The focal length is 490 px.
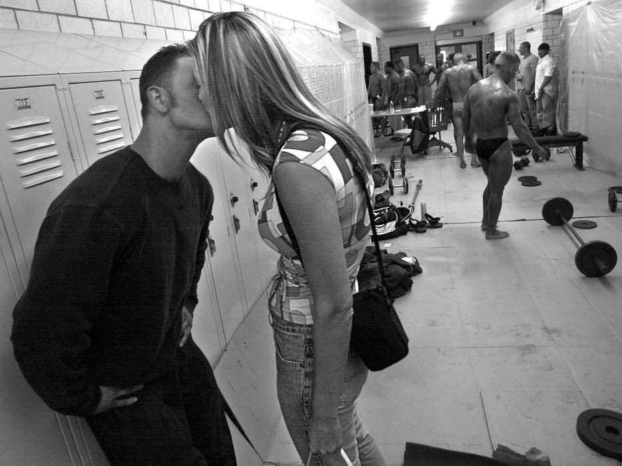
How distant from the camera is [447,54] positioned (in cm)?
2114

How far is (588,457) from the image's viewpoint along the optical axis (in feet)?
6.91

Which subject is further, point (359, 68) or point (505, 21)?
point (505, 21)

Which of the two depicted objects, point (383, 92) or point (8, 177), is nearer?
point (8, 177)

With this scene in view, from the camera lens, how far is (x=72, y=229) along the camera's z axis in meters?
0.97

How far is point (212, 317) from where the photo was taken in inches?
90.6

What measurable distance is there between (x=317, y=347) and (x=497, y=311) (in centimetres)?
272

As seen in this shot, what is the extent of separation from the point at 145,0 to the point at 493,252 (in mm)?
3468

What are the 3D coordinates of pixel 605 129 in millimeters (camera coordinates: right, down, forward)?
(4130, -1455, 6926)

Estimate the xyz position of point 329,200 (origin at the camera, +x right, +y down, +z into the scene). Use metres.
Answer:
(0.04, -0.06, 0.95)

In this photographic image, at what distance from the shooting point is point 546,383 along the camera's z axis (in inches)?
103

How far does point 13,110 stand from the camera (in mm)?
1283

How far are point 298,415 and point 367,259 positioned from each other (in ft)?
8.92

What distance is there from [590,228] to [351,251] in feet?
14.7

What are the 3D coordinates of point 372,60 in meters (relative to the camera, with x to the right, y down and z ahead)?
(1.96, -5.49, 15.66)

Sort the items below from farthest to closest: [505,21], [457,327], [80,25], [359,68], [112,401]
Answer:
[505,21], [359,68], [457,327], [80,25], [112,401]

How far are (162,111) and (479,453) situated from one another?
196 cm

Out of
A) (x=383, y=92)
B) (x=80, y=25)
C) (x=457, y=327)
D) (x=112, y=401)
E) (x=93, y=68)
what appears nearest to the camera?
(x=112, y=401)

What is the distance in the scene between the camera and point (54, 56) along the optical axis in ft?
5.22

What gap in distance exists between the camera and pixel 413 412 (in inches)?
98.2

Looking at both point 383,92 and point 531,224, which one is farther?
point 383,92

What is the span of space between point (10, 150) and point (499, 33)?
1794 cm

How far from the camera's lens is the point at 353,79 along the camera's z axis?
291 inches
